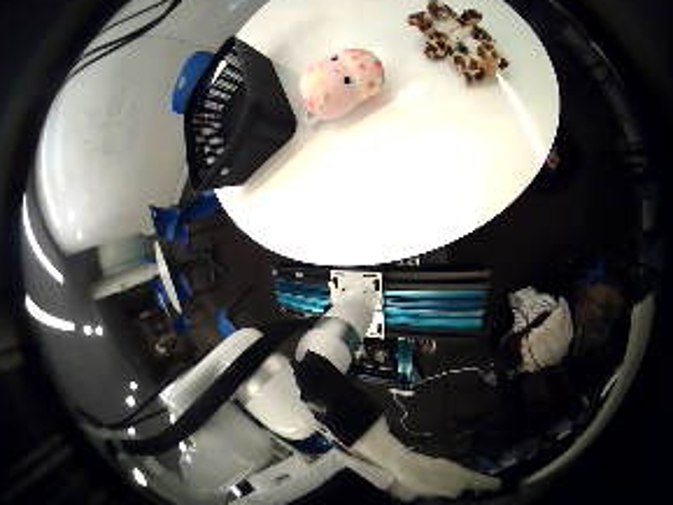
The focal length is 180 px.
**Question:** Find the round white desk and give the pixel.
**Answer:** x=415, y=187

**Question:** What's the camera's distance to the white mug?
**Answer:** I'd need a view that shows the white mug, and this one doesn't.

**Question:** Where in the image can you see the black container?
**Answer:** x=236, y=110

